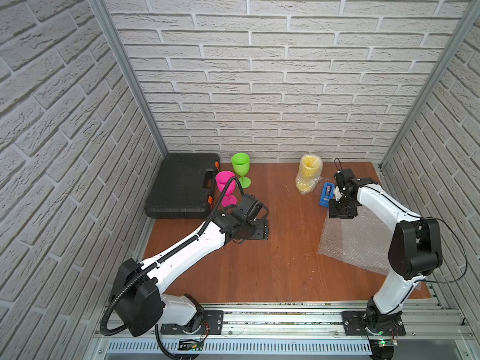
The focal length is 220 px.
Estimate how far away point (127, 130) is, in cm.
88.4
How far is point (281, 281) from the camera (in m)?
0.847
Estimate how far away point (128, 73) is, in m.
0.864
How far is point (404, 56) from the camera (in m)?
0.841
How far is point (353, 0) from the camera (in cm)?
71.3
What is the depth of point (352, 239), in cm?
94.1
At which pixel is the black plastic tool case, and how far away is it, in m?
(183, 186), 1.039 m
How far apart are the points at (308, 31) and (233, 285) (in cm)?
94.6
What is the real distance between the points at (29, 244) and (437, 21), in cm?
134.0
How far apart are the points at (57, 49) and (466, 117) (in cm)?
123.2
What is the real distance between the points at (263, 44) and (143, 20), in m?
0.412
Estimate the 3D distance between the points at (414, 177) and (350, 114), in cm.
40.5
